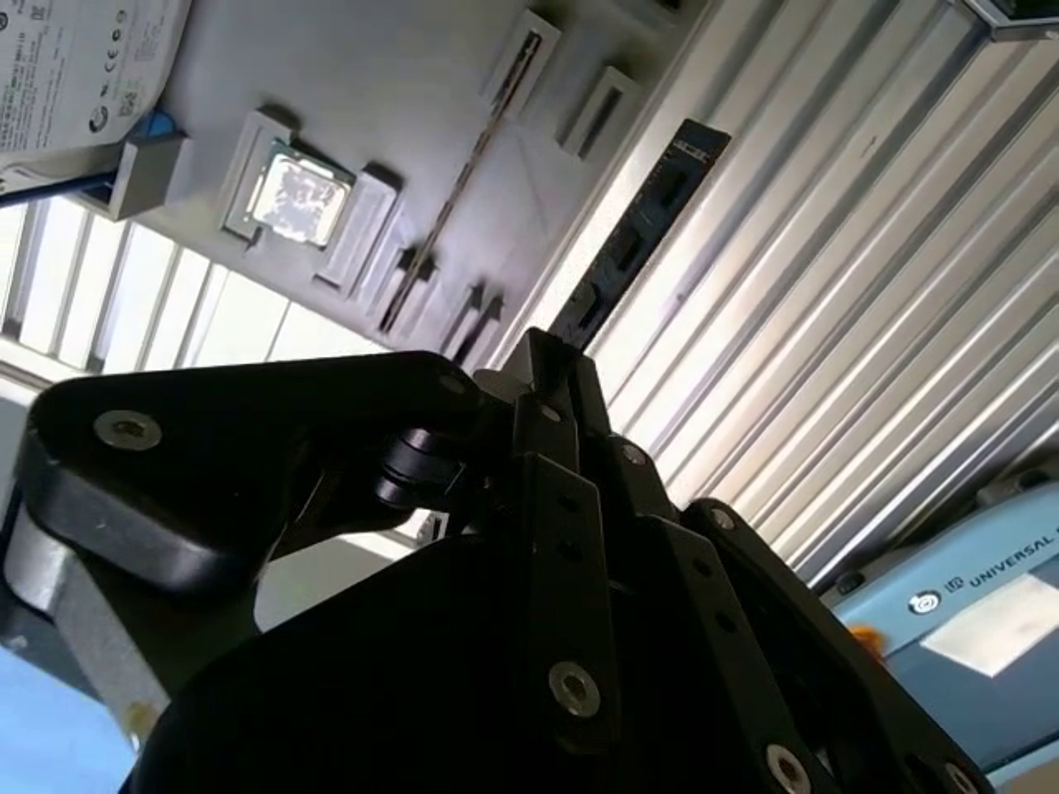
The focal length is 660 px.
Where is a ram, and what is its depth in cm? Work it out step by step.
Pixel: (641, 227)
Opposite edges: (566, 342), (709, 127)
Span in the image = √((709 - 566)² + (342 - 127)²) = 258 px
Real span ≈ 5.6 cm
Depth = focal length · real span / span in the image = 660 · 5.6 / 258 = 14.3 cm
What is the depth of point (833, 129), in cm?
27.9
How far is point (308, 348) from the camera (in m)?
0.326
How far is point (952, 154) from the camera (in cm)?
28.4
